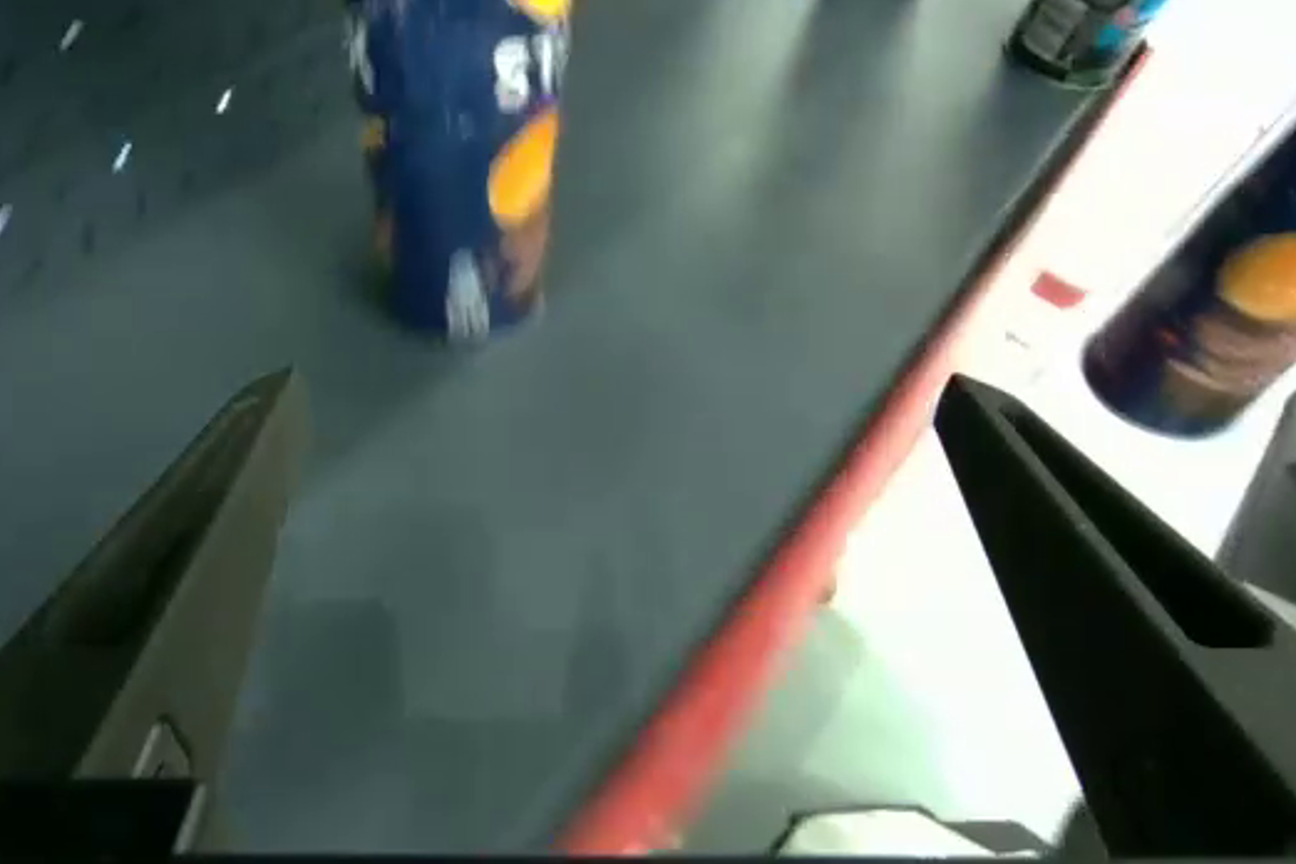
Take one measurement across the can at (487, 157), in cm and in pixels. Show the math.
Actual size ≈ 6.2 cm
Edge pixels: (366, 157), (554, 157)
Apparent size = 554 - 366 = 188 px
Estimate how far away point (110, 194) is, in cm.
32.5
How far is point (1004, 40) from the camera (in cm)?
49.1
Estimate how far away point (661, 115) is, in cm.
41.8
